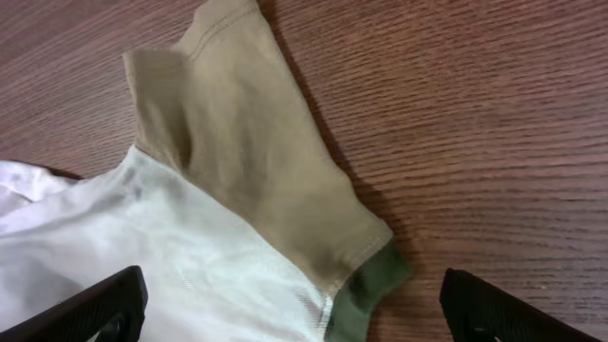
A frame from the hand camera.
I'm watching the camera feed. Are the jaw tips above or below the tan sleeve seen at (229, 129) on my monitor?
below
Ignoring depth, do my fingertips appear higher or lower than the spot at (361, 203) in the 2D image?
lower
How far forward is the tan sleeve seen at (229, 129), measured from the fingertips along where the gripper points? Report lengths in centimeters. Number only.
6.9
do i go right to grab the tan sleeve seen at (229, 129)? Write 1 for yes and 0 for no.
0
